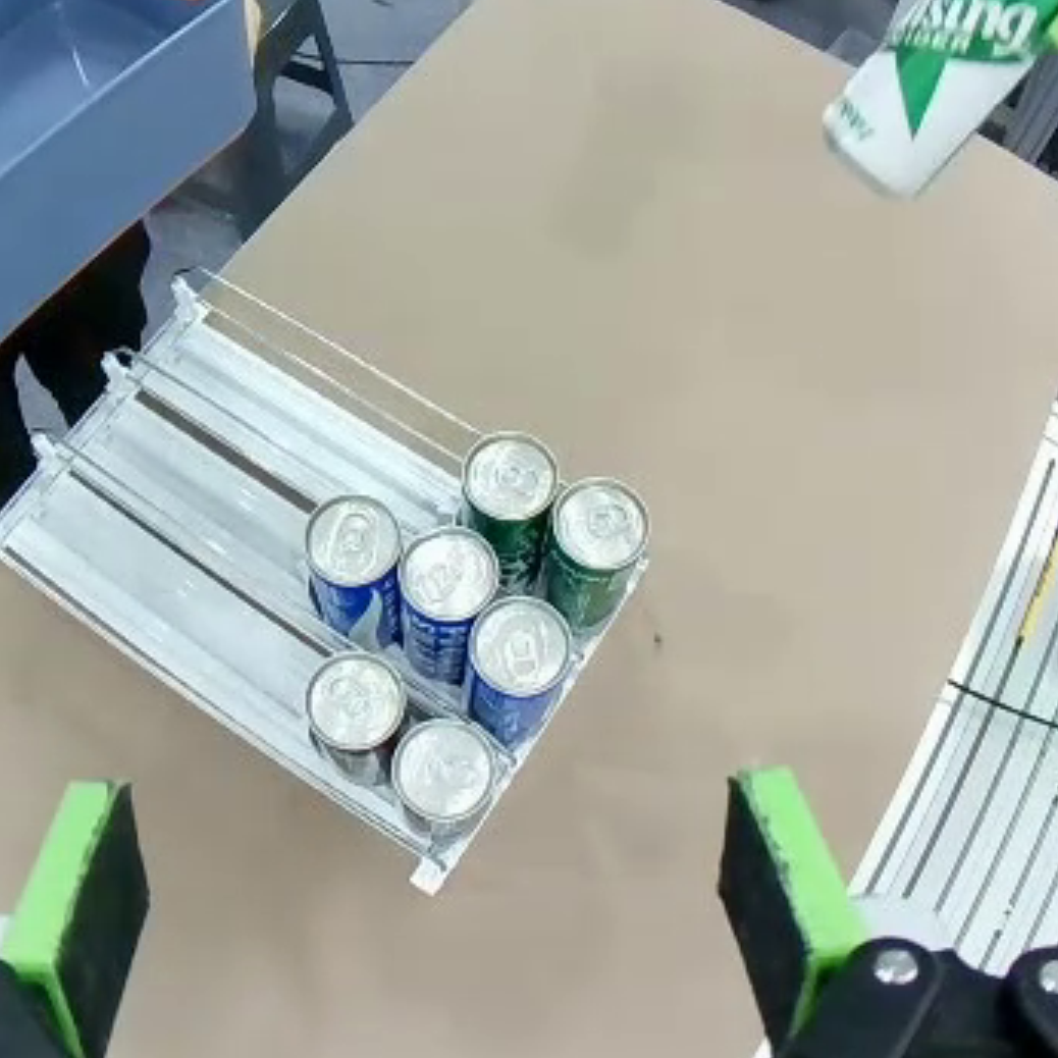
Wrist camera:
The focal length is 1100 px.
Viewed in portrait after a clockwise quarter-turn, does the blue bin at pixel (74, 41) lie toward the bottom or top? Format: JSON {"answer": "top"}
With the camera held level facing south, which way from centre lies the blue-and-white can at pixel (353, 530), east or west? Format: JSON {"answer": "east"}
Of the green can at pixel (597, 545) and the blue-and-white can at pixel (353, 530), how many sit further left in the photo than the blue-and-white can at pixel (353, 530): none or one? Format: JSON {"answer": "none"}
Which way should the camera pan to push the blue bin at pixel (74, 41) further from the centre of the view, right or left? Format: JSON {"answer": "right"}
